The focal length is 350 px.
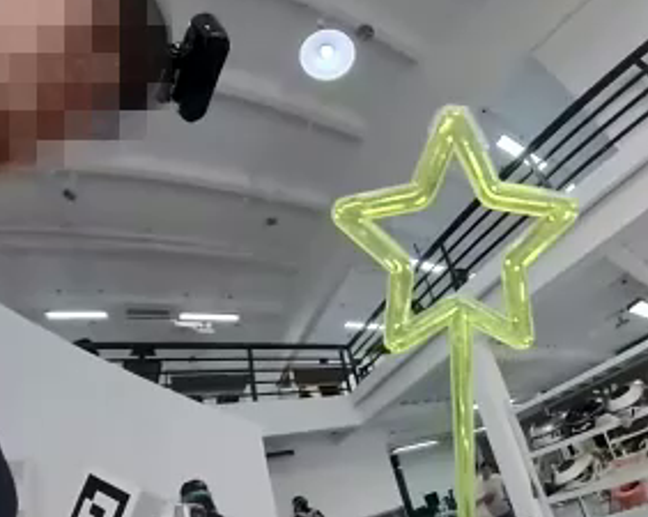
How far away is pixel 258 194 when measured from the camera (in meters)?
5.943

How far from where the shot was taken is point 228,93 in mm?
4782

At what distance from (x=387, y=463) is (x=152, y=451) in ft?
14.198

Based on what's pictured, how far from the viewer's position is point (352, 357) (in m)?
5.437

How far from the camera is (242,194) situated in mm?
6010

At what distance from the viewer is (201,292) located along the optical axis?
304.80 inches

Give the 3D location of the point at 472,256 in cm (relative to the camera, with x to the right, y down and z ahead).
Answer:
(158.8, -8.7, 367.0)

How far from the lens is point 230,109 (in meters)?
5.072

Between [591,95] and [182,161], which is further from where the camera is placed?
[182,161]

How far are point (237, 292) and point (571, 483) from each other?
280.31 inches

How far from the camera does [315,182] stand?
19.788 ft

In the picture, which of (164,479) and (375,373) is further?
(375,373)

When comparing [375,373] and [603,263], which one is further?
[375,373]

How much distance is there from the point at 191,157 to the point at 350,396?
416.7cm

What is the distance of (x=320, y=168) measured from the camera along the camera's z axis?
5.858m

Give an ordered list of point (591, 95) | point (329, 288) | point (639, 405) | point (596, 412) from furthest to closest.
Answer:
point (329, 288)
point (591, 95)
point (596, 412)
point (639, 405)

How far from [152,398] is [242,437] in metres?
0.740

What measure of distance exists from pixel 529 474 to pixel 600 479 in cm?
61.3

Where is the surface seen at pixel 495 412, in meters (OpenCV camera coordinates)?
(1.415, 1.288, 2.510)

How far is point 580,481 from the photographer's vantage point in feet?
5.787

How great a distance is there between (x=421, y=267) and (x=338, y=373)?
219.3cm

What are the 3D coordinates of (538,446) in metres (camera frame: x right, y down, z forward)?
(1.748, 1.552, 2.224)

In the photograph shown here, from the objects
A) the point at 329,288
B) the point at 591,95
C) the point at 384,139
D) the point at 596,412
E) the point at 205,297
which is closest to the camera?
the point at 596,412
